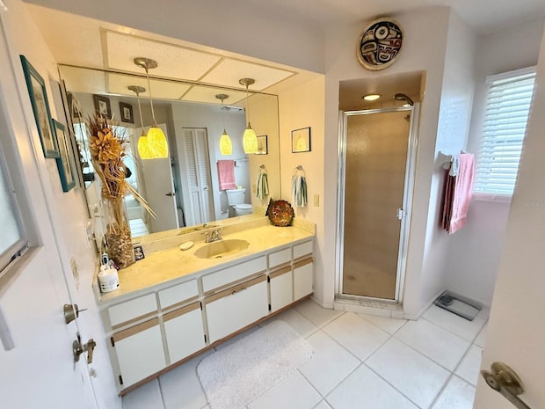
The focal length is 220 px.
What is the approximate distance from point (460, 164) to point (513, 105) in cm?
64

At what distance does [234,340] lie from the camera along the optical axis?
76.7 inches

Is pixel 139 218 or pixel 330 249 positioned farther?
pixel 330 249

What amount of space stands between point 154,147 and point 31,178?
1.01 meters

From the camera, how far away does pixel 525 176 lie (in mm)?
553

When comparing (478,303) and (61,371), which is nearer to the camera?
(61,371)

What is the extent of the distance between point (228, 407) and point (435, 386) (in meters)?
1.39

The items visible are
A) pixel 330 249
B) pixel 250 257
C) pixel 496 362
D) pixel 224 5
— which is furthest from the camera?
pixel 330 249

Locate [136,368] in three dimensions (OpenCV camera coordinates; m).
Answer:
(-0.88, 1.06, 1.45)

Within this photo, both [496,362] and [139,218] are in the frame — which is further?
[139,218]

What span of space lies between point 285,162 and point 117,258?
5.58ft

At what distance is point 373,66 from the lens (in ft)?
5.64

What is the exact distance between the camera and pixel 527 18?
5.47ft

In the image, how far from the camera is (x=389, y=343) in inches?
73.8

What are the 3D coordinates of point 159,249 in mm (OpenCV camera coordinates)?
(-966, 382, 1919)

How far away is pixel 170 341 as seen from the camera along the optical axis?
1.54 m

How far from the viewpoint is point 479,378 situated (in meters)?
0.72

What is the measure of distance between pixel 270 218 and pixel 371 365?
1.56 metres

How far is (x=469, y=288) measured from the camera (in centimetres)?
229

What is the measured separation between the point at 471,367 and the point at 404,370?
49 cm

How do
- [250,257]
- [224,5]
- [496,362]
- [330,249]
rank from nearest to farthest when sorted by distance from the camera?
[496,362], [224,5], [250,257], [330,249]

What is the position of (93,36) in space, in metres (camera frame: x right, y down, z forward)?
(-0.90, -0.84, 1.13)

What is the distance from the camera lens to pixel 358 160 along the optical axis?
256cm
